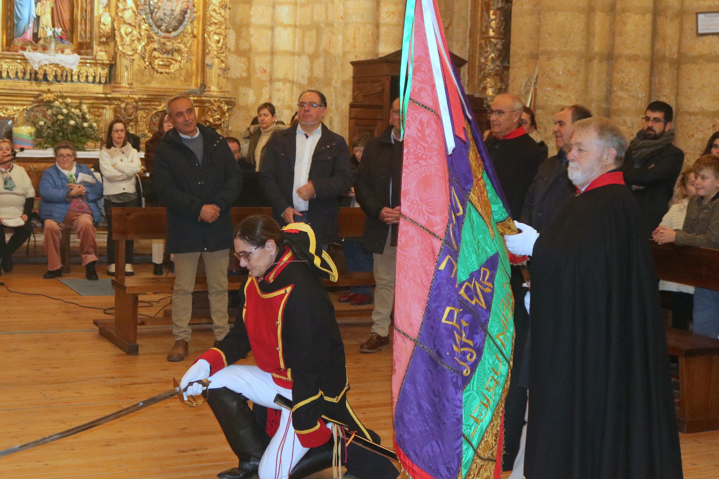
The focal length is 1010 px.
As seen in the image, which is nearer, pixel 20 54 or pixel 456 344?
pixel 456 344

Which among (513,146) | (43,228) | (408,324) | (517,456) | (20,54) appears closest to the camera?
(408,324)

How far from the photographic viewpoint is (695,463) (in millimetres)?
4862

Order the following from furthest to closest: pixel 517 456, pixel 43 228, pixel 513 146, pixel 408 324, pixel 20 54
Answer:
pixel 20 54 → pixel 43 228 → pixel 513 146 → pixel 517 456 → pixel 408 324

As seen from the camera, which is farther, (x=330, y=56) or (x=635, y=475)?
(x=330, y=56)

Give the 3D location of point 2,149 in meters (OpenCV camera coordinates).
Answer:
(-3.57, -0.90, 10.10)

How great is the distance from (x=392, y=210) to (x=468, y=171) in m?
3.02

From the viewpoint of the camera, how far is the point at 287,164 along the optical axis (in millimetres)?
6779

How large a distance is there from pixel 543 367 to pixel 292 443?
119 cm

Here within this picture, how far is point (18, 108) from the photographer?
501 inches

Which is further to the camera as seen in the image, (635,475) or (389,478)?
(389,478)

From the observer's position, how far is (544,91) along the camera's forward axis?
8900mm

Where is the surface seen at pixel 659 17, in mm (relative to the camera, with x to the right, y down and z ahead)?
(2619, -1940, 8790)

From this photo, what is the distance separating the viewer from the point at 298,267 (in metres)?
4.26

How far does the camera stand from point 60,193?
33.1 feet

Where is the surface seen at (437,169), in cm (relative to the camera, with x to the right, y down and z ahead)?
(25, -23, 328)

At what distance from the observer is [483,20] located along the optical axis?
13308 millimetres

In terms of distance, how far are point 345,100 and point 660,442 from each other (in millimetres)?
9755

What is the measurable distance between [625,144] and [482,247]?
30.9 inches

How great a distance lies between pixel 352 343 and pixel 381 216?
1293mm

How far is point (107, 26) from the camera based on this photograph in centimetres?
1319

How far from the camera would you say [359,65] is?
1157 centimetres

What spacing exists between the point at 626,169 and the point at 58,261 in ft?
19.7
